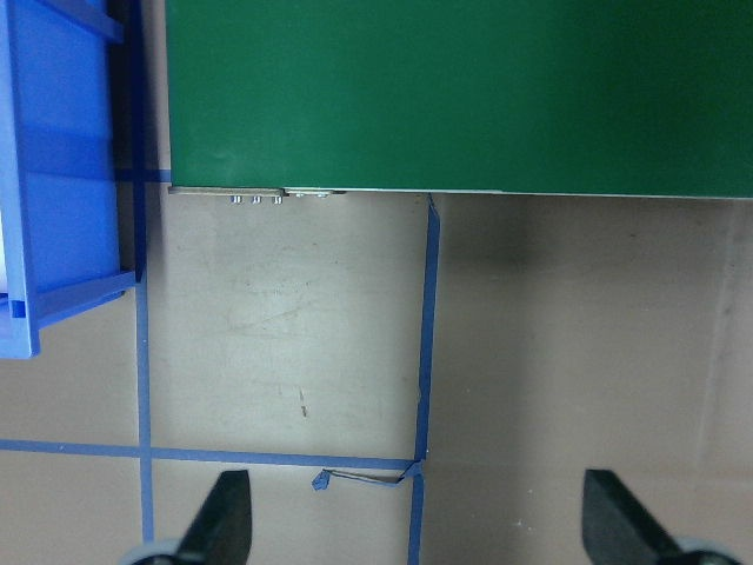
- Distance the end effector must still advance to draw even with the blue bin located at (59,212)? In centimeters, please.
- 20.9 centimeters.
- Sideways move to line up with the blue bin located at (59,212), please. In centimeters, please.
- Left 22.6 centimeters.
